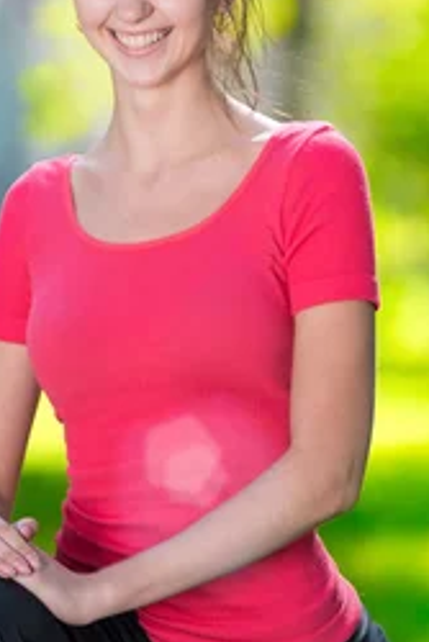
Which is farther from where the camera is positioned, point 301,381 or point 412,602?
point 412,602

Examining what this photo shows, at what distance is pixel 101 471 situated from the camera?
21.3 ft

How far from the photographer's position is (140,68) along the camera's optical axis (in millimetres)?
6539

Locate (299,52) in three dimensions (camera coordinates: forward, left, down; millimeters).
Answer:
(20493, -390, -1233)

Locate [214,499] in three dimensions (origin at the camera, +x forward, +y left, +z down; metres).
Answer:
(6.38, 0.00, 0.26)

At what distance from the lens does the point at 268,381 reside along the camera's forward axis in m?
6.35

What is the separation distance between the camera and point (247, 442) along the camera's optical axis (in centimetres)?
638

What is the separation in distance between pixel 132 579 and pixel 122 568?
3 cm

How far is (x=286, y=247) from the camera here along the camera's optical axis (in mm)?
6293

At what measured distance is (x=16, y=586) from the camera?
240 inches

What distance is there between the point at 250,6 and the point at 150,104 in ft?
0.72

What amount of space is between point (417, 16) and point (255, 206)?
41.7m

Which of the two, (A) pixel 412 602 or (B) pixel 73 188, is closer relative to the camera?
(B) pixel 73 188

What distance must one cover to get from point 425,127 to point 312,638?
136ft

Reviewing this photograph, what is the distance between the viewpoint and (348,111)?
47.5m

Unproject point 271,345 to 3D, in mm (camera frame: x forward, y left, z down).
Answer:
(6304, -80, 35)

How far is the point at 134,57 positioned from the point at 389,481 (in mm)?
18059

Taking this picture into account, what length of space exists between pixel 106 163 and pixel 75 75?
42.8 metres

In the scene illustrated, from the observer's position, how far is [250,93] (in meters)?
6.82

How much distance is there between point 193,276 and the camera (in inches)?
247

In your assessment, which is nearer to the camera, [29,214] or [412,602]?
[29,214]
